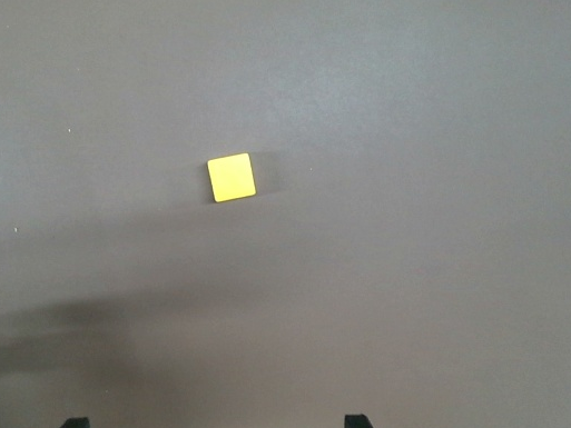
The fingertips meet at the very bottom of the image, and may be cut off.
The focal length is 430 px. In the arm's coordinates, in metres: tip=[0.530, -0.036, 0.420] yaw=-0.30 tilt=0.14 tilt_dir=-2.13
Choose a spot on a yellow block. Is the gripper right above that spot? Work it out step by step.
Yellow block: pixel (229, 172)
Spot straight below the gripper: (246, 230)
Error right in the image ~ -0.019 m
Error up in the image ~ 0.077 m
Image right, in the arm's axes = (cos(yaw), sin(yaw)) = (cos(-0.30), sin(-0.30)) = (0.955, -0.296)
Image up, in the arm's axes = (-sin(yaw), cos(yaw)) = (0.296, 0.955)
Move = error right * image right + error up * image up = -0.019 * (0.955, -0.296) + 0.077 * (0.296, 0.955) = (0.005, 0.079) m
New position = tip + move = (0.530, -0.036) + (0.005, 0.079) = (0.535, 0.043) m
Distance to move = sqrt(0.005**2 + 0.079**2) = 0.079 m
Lined up (within 0.02 m)? 0.079 >= 0.02, so no
